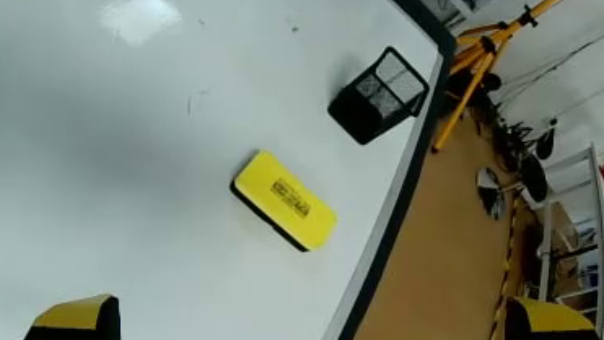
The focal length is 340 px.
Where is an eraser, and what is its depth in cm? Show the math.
Position in the image: (284, 199)
Opposite edges: (245, 165), (327, 242)
Apparent size = sqrt((327 - 245)**2 + (242 - 165)**2) = 112 px
True size ~ 11.3 cm
Distance = focal length * true size / apparent size = 340 * 11.3 / 112 = 34.3 cm
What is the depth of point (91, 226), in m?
0.250
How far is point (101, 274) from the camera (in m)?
0.240
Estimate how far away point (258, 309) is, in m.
0.302
